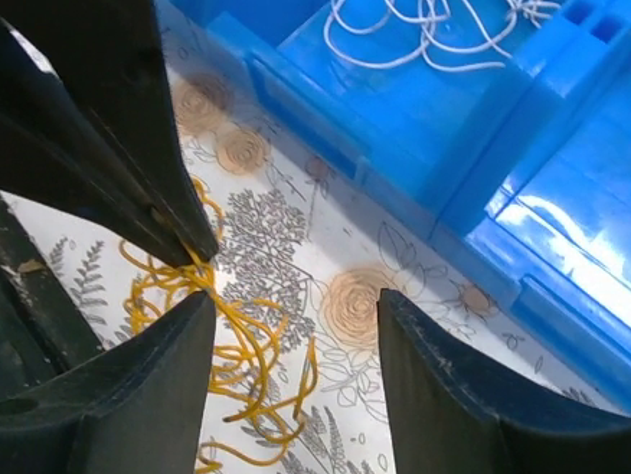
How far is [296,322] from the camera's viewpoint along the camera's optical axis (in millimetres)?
271

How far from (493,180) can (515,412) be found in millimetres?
145

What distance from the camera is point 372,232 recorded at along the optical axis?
0.930 ft

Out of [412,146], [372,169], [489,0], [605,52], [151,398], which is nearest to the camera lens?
[151,398]

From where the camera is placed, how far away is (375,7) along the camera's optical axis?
0.323 m

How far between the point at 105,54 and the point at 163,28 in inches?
10.22

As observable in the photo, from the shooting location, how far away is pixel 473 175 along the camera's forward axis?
0.209 metres

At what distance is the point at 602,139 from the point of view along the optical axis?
289mm

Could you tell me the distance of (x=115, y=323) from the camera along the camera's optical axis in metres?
0.275

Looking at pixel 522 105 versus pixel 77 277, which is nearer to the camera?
pixel 522 105

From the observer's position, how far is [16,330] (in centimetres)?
28.2

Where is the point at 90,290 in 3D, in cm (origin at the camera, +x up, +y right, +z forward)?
(-2.7, -11.3, 28.1)

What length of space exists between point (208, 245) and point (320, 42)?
0.647ft

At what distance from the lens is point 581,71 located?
0.588ft

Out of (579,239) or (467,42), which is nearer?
(579,239)

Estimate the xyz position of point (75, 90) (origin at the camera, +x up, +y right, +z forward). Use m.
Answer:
(0.026, -0.043, 0.099)

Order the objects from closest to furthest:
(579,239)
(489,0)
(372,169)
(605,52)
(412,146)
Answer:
(605,52), (372,169), (579,239), (412,146), (489,0)

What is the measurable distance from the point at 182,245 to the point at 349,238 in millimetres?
137

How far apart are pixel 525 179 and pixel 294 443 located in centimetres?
16.7

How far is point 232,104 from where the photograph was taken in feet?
1.025

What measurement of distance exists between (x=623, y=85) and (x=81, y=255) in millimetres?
295

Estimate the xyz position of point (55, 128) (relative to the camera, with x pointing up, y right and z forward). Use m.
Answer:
(0.021, -0.050, 0.107)
